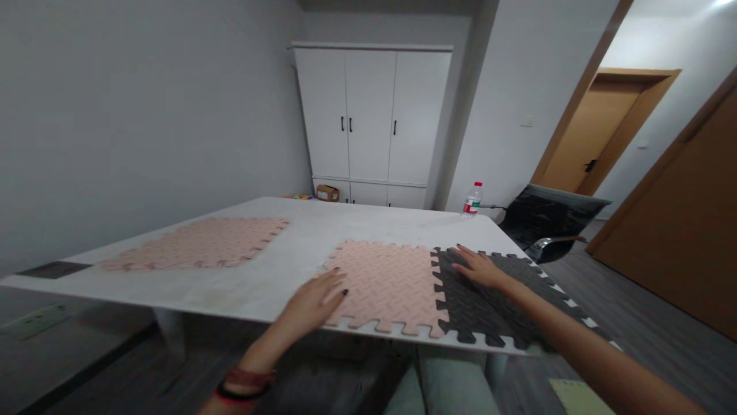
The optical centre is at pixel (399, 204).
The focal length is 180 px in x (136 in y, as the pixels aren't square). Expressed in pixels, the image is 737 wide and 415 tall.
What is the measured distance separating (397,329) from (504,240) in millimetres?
534

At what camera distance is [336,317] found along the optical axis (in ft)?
1.078

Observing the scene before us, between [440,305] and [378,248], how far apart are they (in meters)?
0.263

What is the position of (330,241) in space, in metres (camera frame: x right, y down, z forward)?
(-0.223, 0.159, 0.580)

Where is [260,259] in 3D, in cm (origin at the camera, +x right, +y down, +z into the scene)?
(-37.2, 19.4, 48.0)

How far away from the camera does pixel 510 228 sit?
1.391 metres

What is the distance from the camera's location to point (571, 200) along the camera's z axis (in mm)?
1067

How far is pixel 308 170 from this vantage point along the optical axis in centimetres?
180.0

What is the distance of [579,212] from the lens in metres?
1.025

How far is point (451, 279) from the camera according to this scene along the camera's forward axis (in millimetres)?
441

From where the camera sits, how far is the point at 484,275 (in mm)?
383

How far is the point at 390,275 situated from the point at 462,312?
180 millimetres

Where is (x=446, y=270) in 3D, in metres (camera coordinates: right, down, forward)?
(0.124, 0.229, 0.475)

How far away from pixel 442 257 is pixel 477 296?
0.505 ft

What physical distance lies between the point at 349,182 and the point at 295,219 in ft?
3.493

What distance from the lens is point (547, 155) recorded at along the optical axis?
4.621ft

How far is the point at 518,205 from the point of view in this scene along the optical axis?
1.352m

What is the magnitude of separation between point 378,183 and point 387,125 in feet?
2.130
